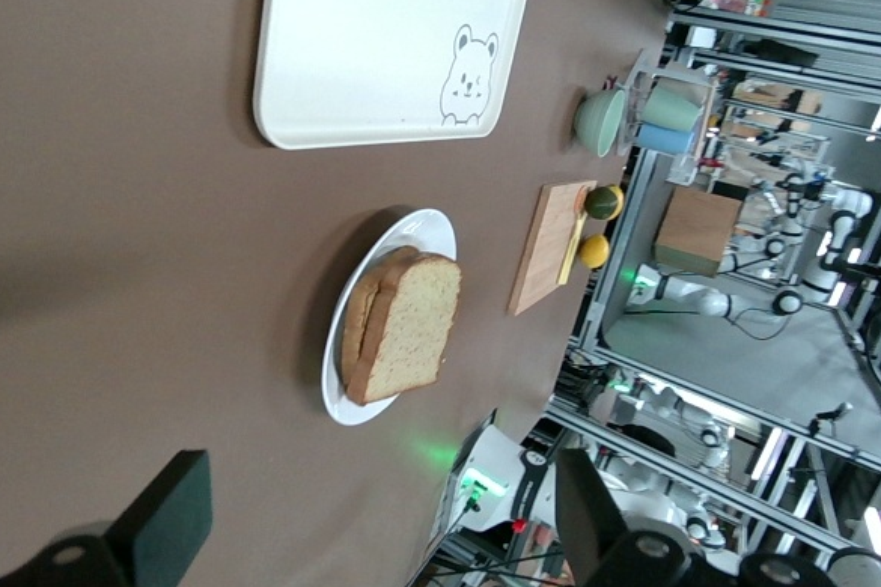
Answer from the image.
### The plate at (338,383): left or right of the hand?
left

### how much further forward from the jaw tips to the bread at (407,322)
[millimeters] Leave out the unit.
363

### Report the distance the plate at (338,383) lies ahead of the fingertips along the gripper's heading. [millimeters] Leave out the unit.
366

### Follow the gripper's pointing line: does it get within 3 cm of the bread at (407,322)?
No

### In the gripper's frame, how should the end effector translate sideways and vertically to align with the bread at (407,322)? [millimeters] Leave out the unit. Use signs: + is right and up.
(-4, -45)

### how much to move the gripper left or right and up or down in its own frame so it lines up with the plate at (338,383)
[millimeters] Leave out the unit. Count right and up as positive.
(-68, -102)

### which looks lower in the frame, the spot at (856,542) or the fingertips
The spot at (856,542)

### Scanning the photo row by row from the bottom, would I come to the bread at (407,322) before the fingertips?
No

